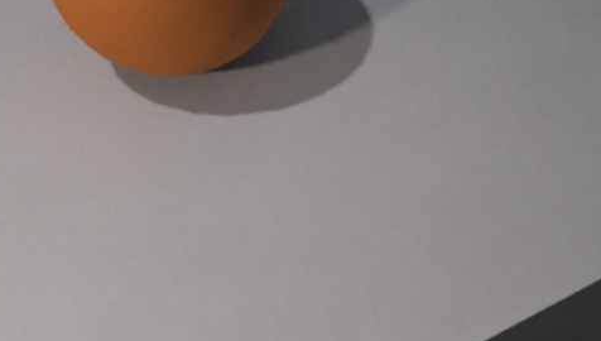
Camera distance of the spot at pixel x=250, y=315? Roughly is fine.
The spot at pixel x=250, y=315 sits 0.22 meters from the camera.

please estimate depth for the spot at pixel x=145, y=119
Roughly is fine.
The range from the camera to the spot at pixel x=145, y=119 is 0.26 meters.

How far is the spot at pixel x=543, y=183 from me, looking through this camera? Roughly is fine.
The scene depth at the spot at pixel x=543, y=183 is 0.25 meters.

